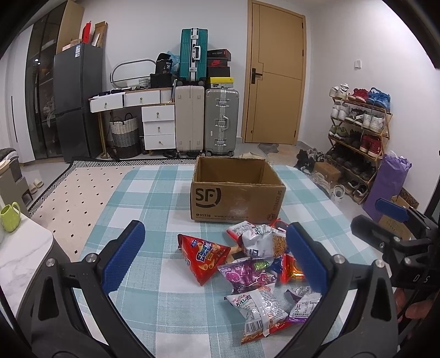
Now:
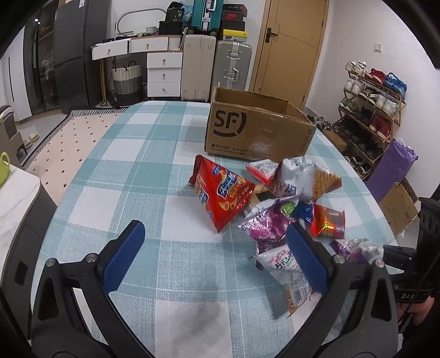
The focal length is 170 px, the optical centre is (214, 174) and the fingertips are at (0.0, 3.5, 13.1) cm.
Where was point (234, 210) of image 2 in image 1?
[213, 268]
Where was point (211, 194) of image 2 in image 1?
[192, 260]
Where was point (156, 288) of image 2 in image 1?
[156, 324]
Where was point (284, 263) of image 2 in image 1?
[241, 303]
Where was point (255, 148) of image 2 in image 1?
[233, 214]
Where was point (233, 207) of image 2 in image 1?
[211, 267]
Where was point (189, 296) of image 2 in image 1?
[180, 330]
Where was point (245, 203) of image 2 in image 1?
[222, 262]
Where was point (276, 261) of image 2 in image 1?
[236, 301]
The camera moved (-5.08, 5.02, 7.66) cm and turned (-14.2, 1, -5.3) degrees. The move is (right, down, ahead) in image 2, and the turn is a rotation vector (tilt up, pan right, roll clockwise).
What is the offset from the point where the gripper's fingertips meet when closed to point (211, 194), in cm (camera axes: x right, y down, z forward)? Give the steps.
Match in image 1: (192, 260)
Lens distortion: too large to triangulate
Depth ≈ 21.7 cm
Right of the camera = (x - centre x) · depth / focal length = (211 - 214) · 21.7 / 170 = -0.4 cm
Down from the camera = (y - centre y) · depth / focal length = (194 - 174) · 21.7 / 170 = 2.6 cm
Offset = (right, down, depth) - fingertips = (-0.4, 2.6, 21.7) - (0.0, 3.5, 13.1) = (-0.4, -0.9, 8.6) cm
Between the fingers? no
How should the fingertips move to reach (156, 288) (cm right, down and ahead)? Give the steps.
Match in image 1: (156, 324)
Lens distortion: too large to triangulate
Depth ≈ 16.5 cm
Right of the camera ≈ -7.1 cm
Down from the camera ≈ 14.0 cm
Offset = (right, down, depth) - fingertips = (-7.1, 14.0, 16.5) - (0.0, 3.5, 13.1) = (-7.1, 10.5, 3.4) cm
Between the fingers? no
